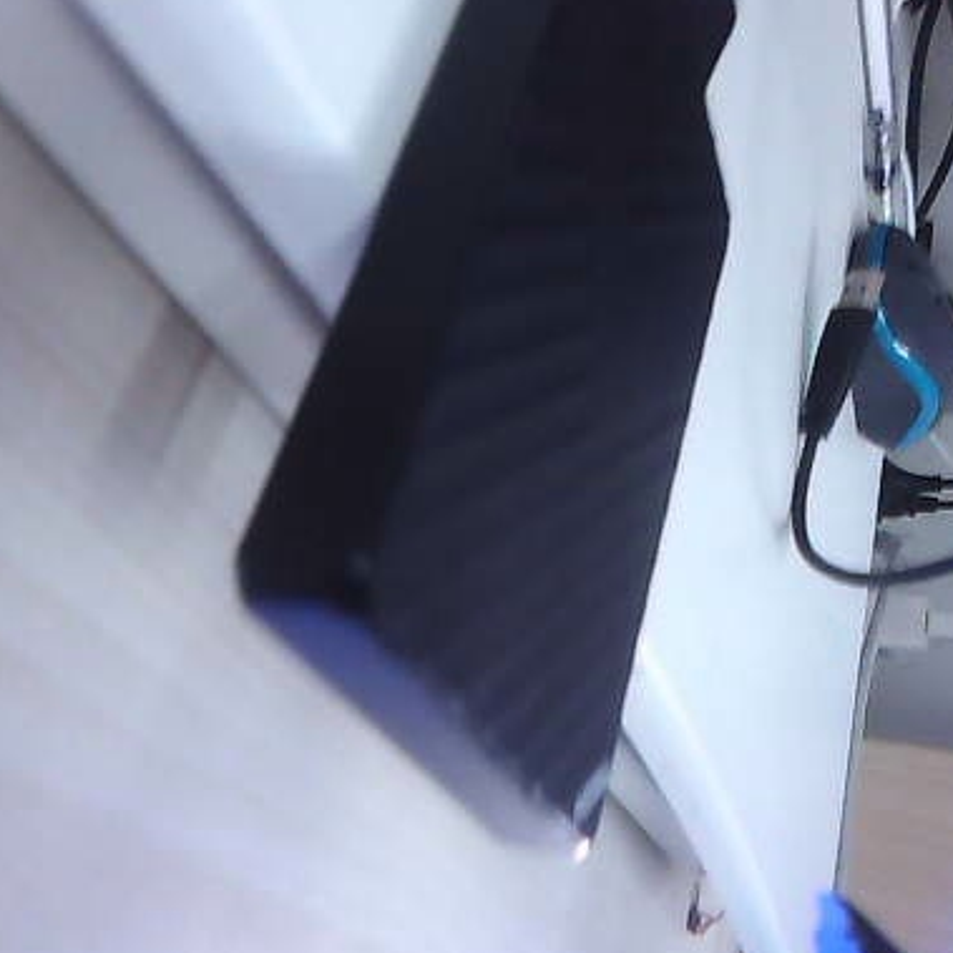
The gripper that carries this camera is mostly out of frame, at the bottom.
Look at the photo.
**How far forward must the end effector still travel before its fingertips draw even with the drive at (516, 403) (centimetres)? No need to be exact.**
5 centimeters more.

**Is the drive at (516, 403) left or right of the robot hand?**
Right!

